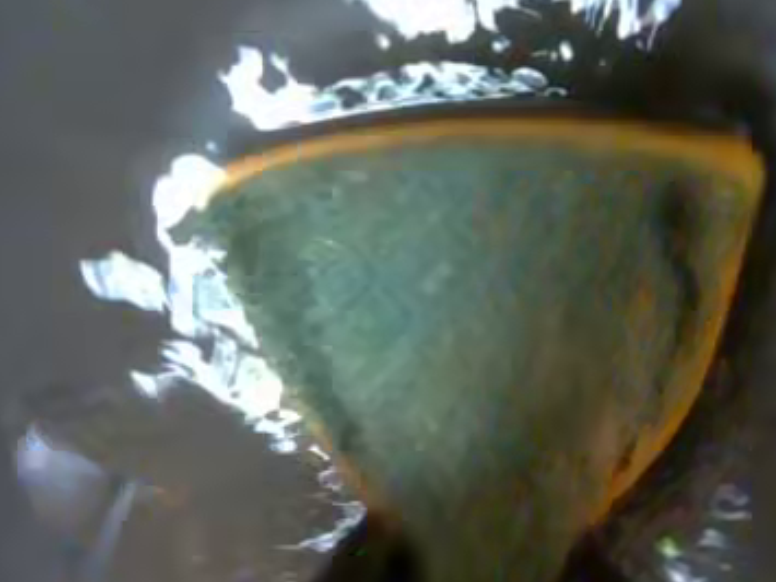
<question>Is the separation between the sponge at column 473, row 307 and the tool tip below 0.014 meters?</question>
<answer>no</answer>
